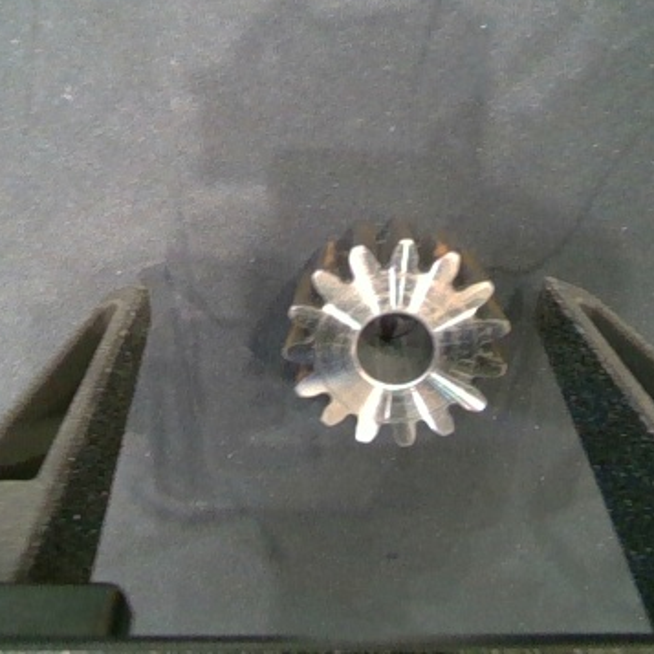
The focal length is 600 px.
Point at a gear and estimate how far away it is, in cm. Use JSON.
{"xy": [396, 341], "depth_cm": 11.3}
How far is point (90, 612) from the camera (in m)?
0.061
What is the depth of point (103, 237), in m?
0.136
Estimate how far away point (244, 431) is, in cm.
15.0
